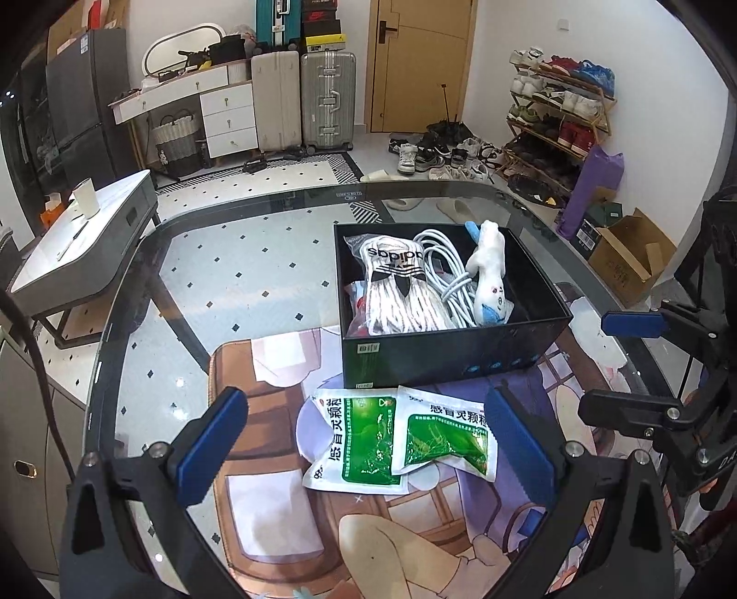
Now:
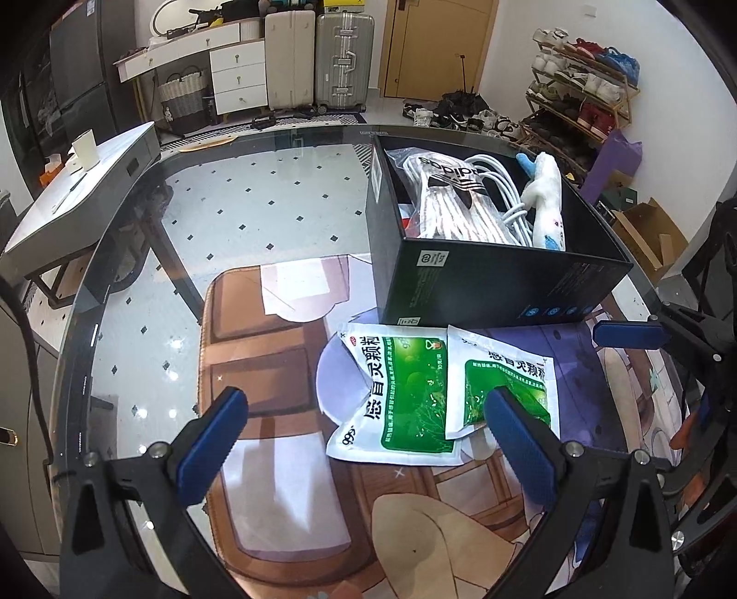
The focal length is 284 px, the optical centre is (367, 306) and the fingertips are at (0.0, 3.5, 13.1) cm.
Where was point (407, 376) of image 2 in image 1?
[362, 428]
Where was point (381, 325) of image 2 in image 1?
[343, 389]
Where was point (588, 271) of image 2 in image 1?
[520, 333]
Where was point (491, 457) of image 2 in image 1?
[435, 488]
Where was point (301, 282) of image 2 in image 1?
[283, 353]
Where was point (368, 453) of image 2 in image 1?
[334, 484]
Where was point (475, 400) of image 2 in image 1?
[414, 446]
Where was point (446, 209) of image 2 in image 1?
[386, 300]
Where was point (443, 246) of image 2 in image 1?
[374, 340]
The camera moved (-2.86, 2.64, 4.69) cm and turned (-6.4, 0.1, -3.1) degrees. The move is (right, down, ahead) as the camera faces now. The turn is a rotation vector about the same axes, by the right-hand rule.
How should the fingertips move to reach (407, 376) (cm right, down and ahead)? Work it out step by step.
Same point in image 1: (362, 428)
Lens distortion: small
Without the rotation = (362, 428) rotated by (6.4, -0.1, 3.1) degrees = (356, 392)
Disparity in x = 356 - 407 = -51 px
Pixels from centre = 356 - 367 = -11 px
Depth = (focal length × move right - pixels from centre × move ahead) / disparity = (284 × (-2.86) - (-11) × 4.69) / (-51) = (-812.24 - (-51.59)) / (-51) = -760.65 / (-51) = 14.9 cm
Right of the camera ≈ 2.2 cm
Down from the camera ≈ 3.8 cm
From the fingertips = (right, down, depth) - fingertips = (2.2, 3.8, 14.9) - (0.0, 3.5, 13.1) = (2.2, 0.3, 1.8) cm
Between the fingers? no
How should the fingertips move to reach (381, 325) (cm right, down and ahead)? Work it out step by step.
Same point in image 1: (343, 389)
Lens distortion: small
Without the rotation = (343, 389) rotated by (6.4, -0.1, 3.1) degrees = (340, 354)
Disparity in x = 340 - 381 = -41 px
Pixels from centre = 340 - 367 = -27 px
Depth = (focal length × move right - pixels from centre × move ahead) / disparity = (284 × (-2.86) - (-27) × 4.69) / (-41) = (-812.24 - (-126.63)) / (-41) = -685.61 / (-41) = 16.7 cm
Right of the camera = (x - centre x) × depth / focal length = (381 - 367) × 16.7 / 284 = 0.8 cm
Down from the camera = (y - centre y) × depth / focal length = (325 - 306) × 16.7 / 284 = 1.1 cm
From the fingertips = (right, down, depth) - fingertips = (0.8, 1.1, 16.7) - (0.0, 3.5, 13.1) = (0.8, -2.4, 3.6) cm
Between the fingers? no
